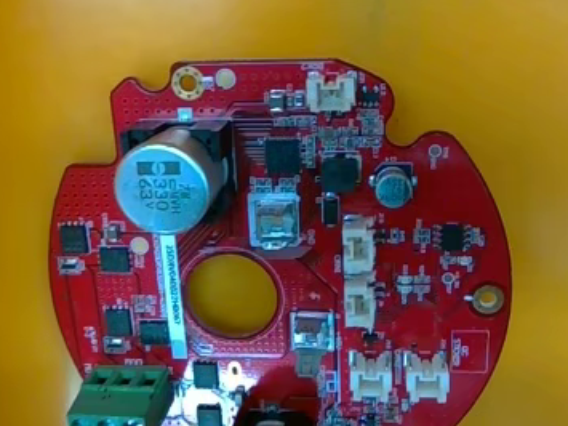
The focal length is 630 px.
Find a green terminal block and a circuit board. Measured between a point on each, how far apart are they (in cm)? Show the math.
Green terminal block: at (108, 402), depth ≈ 12.0 cm
Circuit board: at (384, 285), depth ≈ 12.1 cm
Gap across the image ≈ 5.8 cm
Depth gap = 12.1 - 12.0 = 0.1 cm
Distance = √(gap across the image² + depth gap²) = √(5.8² + 0.1²) = 5.8 cm
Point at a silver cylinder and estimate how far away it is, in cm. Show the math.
Pixel: (165, 183)
Edges: (131, 221), (200, 145)
Size in the image = √((200 - 131)² + (221 - 145)²) = 103 px
Actual size ≈ 1.7 cm
Depth = focal length × actual size / size in the image = 630 × 1.7 / 103 = 10.4 cm
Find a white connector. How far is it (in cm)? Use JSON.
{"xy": [432, 378], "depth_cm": 12.3}
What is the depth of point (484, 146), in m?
0.13
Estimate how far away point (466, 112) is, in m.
0.13
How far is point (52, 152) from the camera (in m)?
0.12
